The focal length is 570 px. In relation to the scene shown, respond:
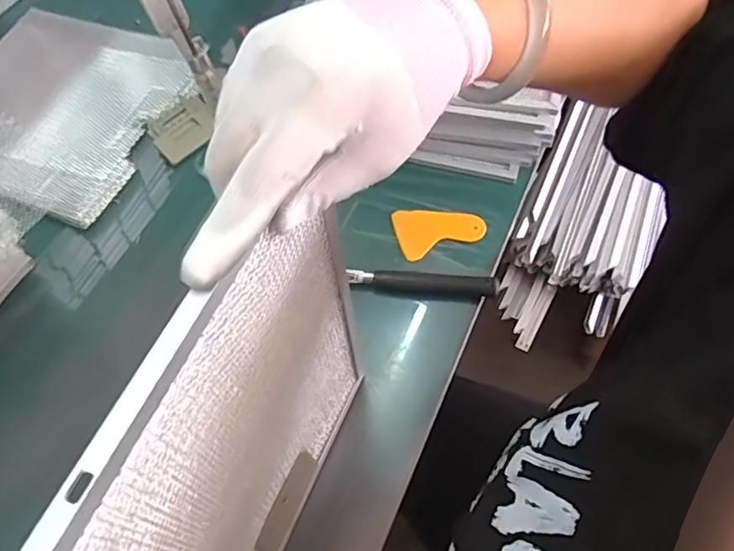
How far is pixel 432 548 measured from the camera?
2.486 feet

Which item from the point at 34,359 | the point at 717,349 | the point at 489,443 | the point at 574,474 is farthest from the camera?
the point at 489,443

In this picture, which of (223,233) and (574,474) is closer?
(223,233)

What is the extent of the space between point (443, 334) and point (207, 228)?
413 mm

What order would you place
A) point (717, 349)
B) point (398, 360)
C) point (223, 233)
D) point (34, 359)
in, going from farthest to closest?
point (34, 359), point (398, 360), point (717, 349), point (223, 233)

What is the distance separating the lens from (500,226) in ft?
2.541

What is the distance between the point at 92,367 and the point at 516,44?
2.031ft

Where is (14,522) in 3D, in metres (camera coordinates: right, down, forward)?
(-0.387, 0.271, 0.624)

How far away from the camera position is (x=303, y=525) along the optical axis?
0.699 meters

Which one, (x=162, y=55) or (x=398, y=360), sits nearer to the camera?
(x=398, y=360)

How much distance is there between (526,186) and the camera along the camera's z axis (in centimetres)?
72.2

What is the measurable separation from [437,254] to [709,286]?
1.739 feet

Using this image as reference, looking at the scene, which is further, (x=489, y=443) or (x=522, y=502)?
(x=489, y=443)

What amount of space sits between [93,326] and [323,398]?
341mm

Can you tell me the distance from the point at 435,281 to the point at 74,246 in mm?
442

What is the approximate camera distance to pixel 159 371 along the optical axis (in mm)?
216

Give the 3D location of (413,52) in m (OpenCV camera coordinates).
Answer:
(0.020, -0.097, 0.247)

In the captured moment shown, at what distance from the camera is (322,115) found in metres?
0.225

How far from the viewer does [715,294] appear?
11.03 inches

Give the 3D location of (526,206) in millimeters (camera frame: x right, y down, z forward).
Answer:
(211, -92, 755)

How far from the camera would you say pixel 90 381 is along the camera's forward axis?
2.239 ft

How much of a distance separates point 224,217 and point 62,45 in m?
0.847

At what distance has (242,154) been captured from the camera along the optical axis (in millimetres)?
235
